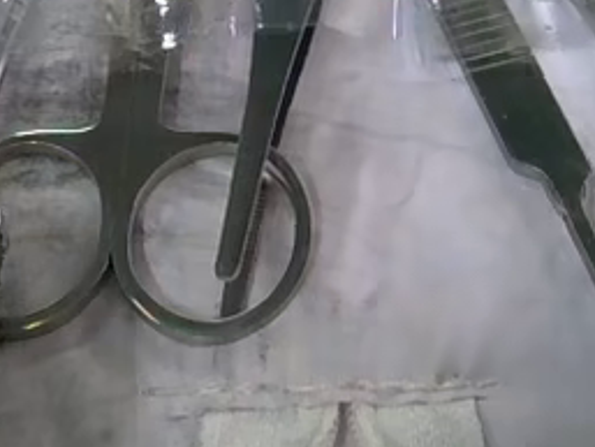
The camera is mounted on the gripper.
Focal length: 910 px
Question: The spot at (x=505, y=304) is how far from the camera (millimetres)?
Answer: The depth is 103 millimetres.

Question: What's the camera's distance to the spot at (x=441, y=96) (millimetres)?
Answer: Roughly 117 millimetres.

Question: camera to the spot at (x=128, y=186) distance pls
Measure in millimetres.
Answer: The depth is 106 millimetres.

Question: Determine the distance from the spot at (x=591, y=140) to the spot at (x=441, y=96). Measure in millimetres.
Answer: Around 19 millimetres.

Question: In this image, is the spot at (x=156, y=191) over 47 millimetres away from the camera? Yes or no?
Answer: Yes.

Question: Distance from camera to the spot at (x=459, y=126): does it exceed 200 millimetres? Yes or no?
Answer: No.

